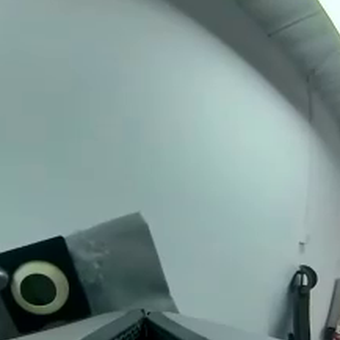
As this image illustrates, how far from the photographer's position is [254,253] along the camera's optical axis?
1.151 metres

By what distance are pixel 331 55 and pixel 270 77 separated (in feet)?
2.023

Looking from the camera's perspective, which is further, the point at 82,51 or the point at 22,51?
the point at 82,51

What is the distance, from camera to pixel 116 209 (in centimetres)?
72.8

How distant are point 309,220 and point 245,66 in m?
1.148

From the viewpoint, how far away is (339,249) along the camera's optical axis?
82.06 inches

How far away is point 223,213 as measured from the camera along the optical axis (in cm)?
102.1

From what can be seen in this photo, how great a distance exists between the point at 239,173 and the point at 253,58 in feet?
2.278

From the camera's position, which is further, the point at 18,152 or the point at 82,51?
the point at 82,51

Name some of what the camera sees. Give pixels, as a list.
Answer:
- bag [105,254]

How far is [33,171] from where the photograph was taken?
0.588 meters

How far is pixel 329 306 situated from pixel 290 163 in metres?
1.732

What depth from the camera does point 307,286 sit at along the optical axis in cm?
134.4

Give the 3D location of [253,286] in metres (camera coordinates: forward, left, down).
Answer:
(1.138, -0.448, 0.600)

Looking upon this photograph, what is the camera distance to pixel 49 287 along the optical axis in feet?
0.640

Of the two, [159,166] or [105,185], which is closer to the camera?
[105,185]

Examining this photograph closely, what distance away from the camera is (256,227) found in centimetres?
116.9

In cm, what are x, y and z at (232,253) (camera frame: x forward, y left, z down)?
(104.5, -29.5, 37.9)
